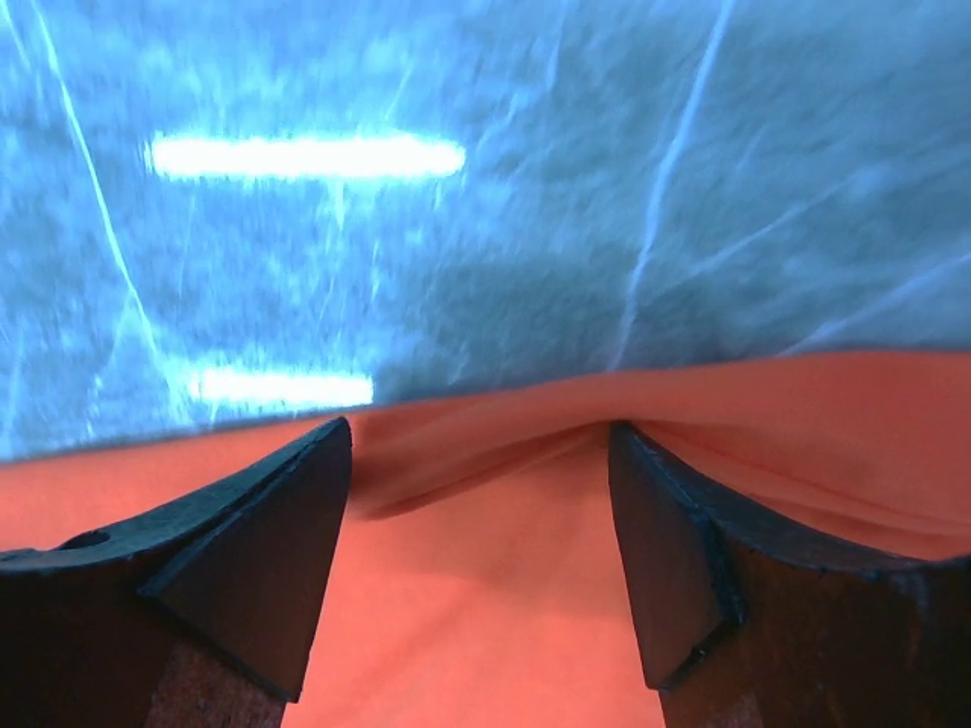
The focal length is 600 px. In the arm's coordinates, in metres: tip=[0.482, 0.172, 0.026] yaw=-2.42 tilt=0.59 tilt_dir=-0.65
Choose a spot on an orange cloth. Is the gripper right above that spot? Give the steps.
Orange cloth: pixel (477, 602)
Spot straight below the gripper: (480, 426)
Offset right in the picture ≈ -0.002 m
Offset up in the picture ≈ -0.060 m
Picture right, in the arm's axes = (cos(yaw), sin(yaw)) = (cos(-2.42), sin(-2.42)) = (-0.751, -0.661)
Picture up, in the arm's axes = (-sin(yaw), cos(yaw)) = (0.661, -0.751)
Move = offset right × picture right + offset up × picture up = -0.002 × (-0.751, -0.661) + (-0.060) × (0.661, -0.751) = (-0.038, 0.046) m
Target = tip + move = (0.482, 0.172) + (-0.038, 0.046) = (0.444, 0.218) m
Length of the move = √((-0.038)² + 0.046²) = 0.060 m
Lined up (within 0.02 m)? 0.060 ≥ 0.02, so no
